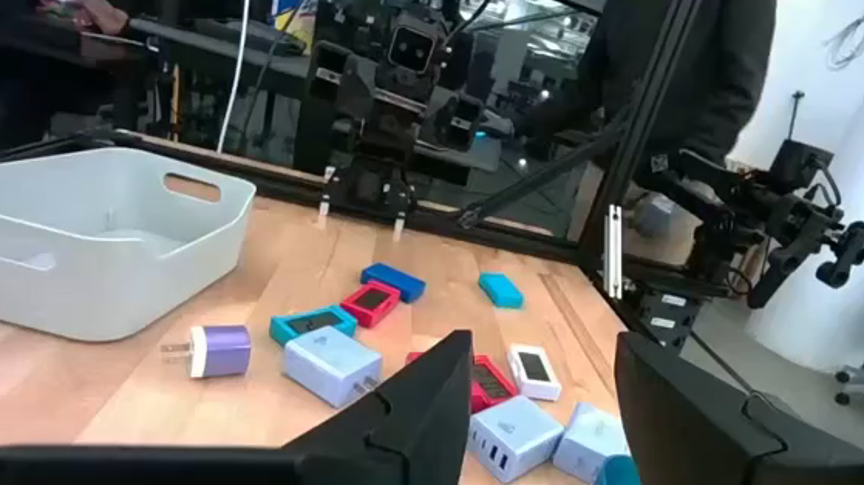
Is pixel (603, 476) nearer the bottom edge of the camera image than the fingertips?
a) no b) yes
b)

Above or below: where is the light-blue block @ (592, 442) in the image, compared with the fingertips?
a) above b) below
b)

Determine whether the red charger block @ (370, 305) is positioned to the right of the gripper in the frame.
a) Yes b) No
b)

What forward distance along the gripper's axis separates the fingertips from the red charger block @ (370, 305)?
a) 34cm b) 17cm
a)

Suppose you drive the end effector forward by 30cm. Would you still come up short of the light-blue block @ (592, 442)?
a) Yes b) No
b)

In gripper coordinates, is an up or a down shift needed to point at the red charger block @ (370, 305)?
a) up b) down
b)

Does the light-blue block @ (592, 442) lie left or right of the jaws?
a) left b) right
b)

